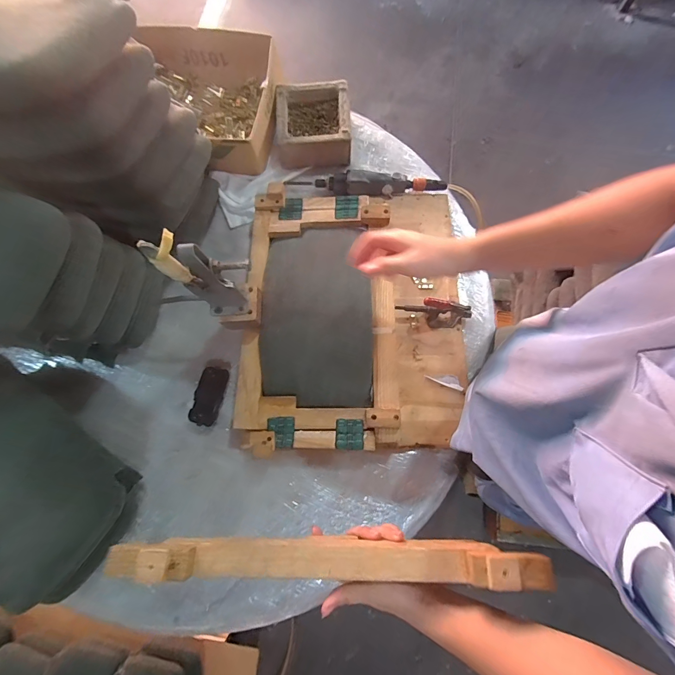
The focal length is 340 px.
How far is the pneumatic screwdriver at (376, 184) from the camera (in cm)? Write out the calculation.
Opposite edges: (284, 182), (448, 187)
Physical span parallel to the image plane ≈ 35.7 cm
Apparent span = √((448 − 284)² + (187 − 182)²) = 164 px
Distance = focal length × physical span / apparent span = 340 × 35.7 / 164 = 74.0 cm
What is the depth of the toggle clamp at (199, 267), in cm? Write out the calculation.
Opposite edges: (138, 250), (243, 291)
Physical span parallel to the image plane ≈ 16.7 cm
Apparent span = √((243 − 138)² + (291 − 250)²) = 113 px
Distance = focal length × physical span / apparent span = 340 × 16.7 / 113 = 50.2 cm
